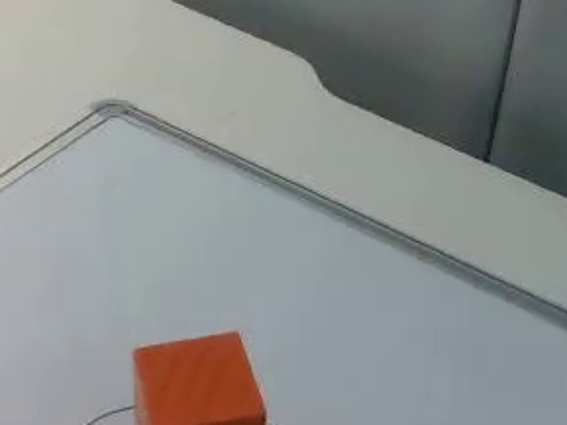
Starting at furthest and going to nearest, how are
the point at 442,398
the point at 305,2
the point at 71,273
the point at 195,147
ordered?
1. the point at 305,2
2. the point at 195,147
3. the point at 71,273
4. the point at 442,398

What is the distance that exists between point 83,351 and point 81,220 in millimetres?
111

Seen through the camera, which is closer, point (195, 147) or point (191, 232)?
point (191, 232)

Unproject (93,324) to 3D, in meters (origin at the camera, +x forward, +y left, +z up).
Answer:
(0.672, 0.106, -0.063)

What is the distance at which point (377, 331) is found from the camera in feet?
2.238

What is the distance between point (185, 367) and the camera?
1.692 ft

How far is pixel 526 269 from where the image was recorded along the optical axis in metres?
0.743

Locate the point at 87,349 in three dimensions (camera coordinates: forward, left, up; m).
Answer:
(0.656, 0.107, -0.075)

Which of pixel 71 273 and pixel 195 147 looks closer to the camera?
pixel 71 273

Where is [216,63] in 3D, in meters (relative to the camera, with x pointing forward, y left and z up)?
(0.895, 0.050, 0.112)

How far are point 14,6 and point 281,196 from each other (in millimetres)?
300

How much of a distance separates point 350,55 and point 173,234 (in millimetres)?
279

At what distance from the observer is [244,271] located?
713mm

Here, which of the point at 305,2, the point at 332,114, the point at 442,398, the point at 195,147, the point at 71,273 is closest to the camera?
the point at 442,398

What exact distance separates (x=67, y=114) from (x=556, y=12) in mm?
341

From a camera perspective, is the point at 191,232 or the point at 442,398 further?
the point at 191,232

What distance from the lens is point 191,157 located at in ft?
2.612

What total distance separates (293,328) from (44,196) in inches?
7.42

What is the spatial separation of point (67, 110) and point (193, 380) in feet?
1.218

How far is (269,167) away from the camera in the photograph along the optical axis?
787 mm

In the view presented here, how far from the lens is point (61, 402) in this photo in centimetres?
62.6

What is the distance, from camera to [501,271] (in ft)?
2.418

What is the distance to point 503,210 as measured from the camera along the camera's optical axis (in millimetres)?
787
